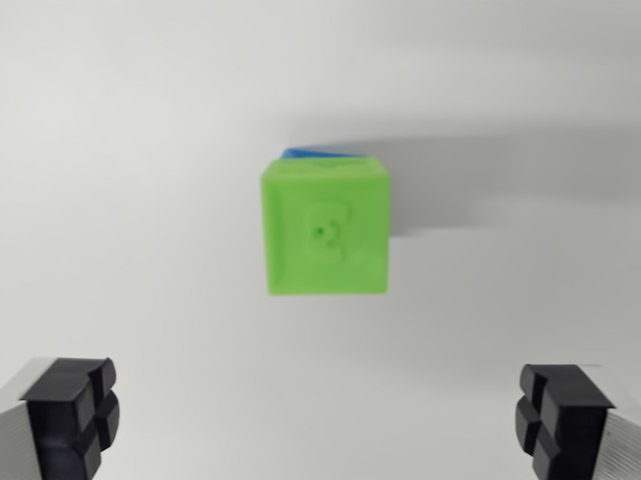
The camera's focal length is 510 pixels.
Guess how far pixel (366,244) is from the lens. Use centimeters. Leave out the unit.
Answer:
22.2
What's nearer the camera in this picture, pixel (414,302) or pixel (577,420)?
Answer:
pixel (577,420)
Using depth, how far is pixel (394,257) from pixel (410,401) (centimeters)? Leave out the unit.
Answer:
10.9
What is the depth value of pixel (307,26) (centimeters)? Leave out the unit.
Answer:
29.4
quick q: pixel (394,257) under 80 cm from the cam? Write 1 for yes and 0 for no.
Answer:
1
